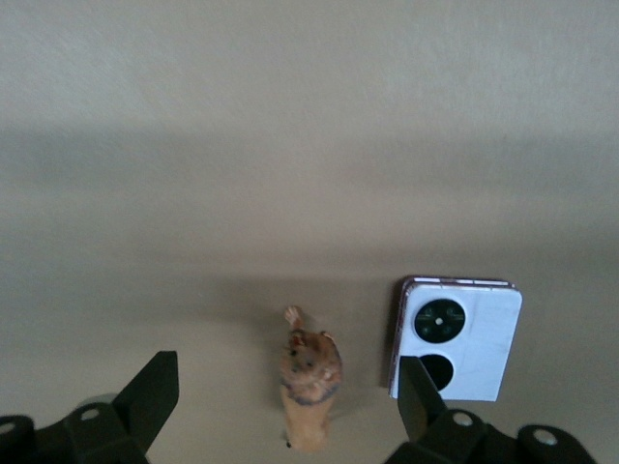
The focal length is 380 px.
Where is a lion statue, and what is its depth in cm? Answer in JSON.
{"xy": [309, 387], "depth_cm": 17.8}
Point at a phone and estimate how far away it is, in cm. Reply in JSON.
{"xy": [456, 339], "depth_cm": 23.3}
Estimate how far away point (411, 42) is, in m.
0.20
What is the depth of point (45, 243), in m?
0.23
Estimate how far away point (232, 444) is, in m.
0.28
